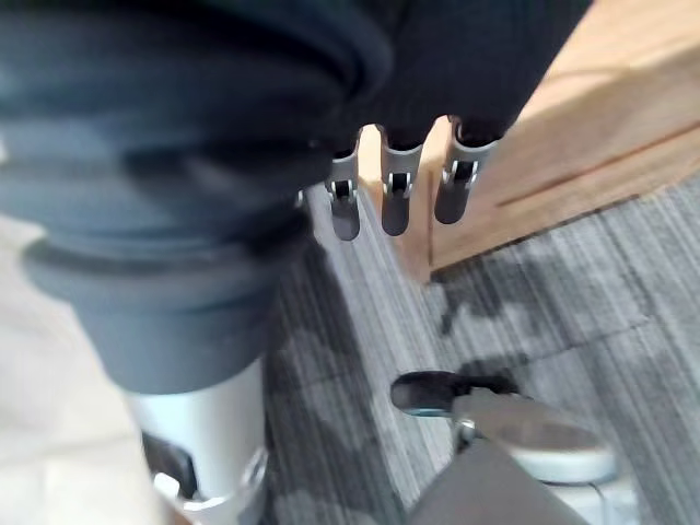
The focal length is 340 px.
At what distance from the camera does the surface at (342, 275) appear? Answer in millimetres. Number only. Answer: 713
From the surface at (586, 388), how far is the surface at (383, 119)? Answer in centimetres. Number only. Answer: 68.5
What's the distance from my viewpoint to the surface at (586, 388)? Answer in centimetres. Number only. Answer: 59.1
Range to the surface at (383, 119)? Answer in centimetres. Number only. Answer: 10.1
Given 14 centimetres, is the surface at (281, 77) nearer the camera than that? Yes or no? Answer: yes
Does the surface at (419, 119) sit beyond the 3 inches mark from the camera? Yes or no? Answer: yes
